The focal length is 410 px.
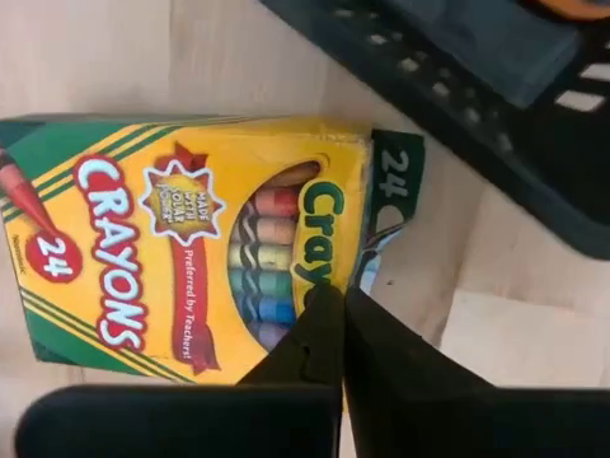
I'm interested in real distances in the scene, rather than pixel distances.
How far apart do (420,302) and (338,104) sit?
0.199ft

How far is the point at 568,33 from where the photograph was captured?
3.53 inches

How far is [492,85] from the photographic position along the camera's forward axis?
96 mm

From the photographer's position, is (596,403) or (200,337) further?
(200,337)

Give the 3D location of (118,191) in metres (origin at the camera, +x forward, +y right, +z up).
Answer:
(0.101, -0.046, 0.009)

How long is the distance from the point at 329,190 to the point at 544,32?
0.194ft

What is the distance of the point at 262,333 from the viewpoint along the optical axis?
4.18 inches

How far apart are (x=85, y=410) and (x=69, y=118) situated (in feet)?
0.315

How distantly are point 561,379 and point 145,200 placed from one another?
0.126 m

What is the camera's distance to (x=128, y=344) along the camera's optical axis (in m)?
0.114

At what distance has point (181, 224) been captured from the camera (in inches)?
3.98

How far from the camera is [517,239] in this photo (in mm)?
109

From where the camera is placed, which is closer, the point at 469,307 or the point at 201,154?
the point at 201,154

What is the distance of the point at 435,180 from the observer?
10.9 centimetres

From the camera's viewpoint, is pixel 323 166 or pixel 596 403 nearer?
pixel 596 403

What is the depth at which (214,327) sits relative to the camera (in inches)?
4.26

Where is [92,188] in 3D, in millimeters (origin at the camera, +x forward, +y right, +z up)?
(102, -53, 10)
